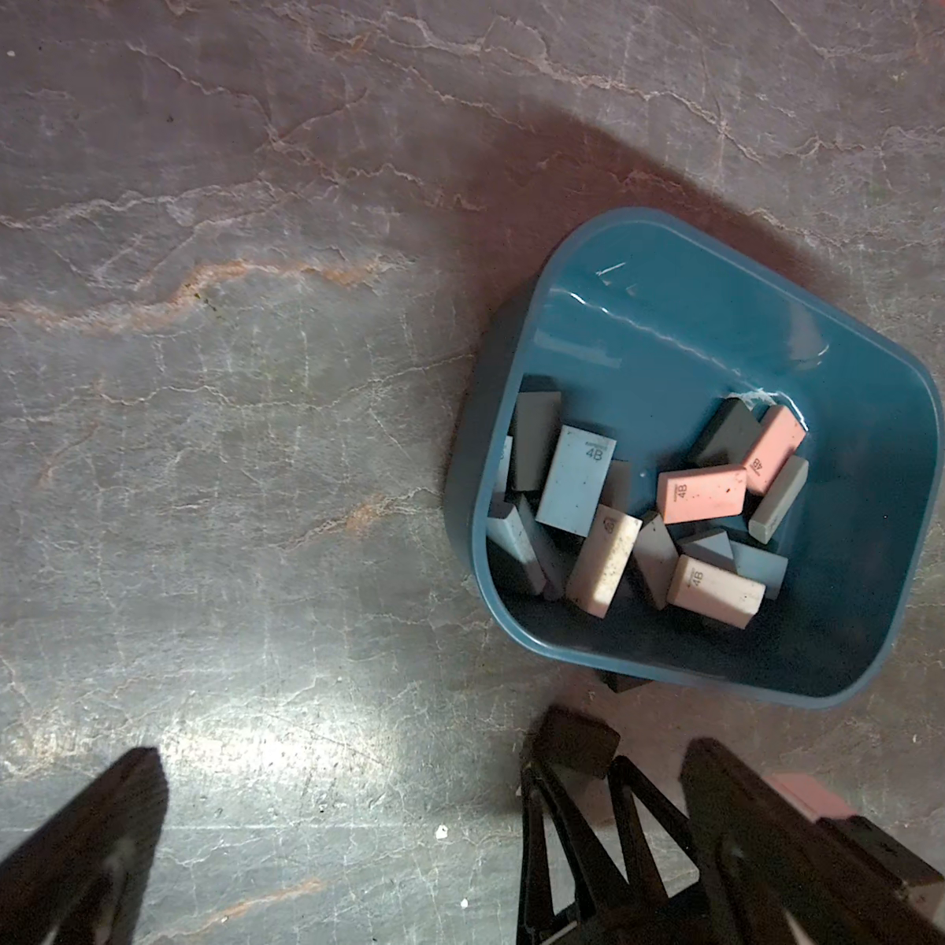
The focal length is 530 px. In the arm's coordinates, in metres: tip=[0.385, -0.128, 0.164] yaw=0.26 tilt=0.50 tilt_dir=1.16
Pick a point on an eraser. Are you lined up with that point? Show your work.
Eraser: at (698, 494)
Going straight down, the gripper lands at: (315, 560)
Offset right in the image ≈ 0.198 m
Offset up in the image ≈ 0.022 m
Image right, in the arm's axes = (cos(yaw), sin(yaw)) = (cos(0.26), sin(0.26)) = (0.966, 0.257)
Image up, in the arm's axes = (-sin(yaw), cos(yaw)) = (-0.257, 0.966)
Move = offset right × image right + offset up × image up = 0.198 × (0.966, 0.257) + 0.022 × (-0.257, 0.966) = (0.186, 0.072) m
Target = tip + move = (0.385, -0.128) + (0.186, 0.072) = (0.571, -0.056) m
Length of the move = √(0.186² + 0.072²) = 0.199 m
Lined up (within 0.02 m)? 0.199 ≥ 0.02, so no
